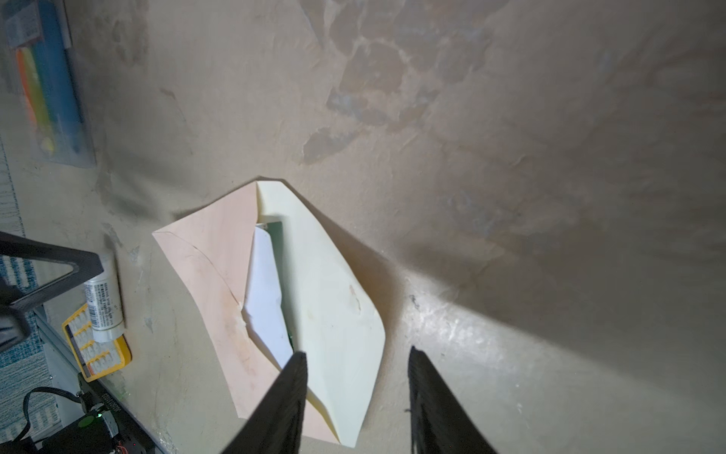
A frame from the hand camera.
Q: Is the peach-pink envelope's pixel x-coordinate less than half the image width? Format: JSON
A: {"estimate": "yes"}
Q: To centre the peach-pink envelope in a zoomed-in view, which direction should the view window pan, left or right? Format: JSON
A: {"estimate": "left"}
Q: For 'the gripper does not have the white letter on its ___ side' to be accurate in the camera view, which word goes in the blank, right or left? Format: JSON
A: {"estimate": "right"}
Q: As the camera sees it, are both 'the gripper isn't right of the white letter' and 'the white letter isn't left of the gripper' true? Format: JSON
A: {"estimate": "no"}
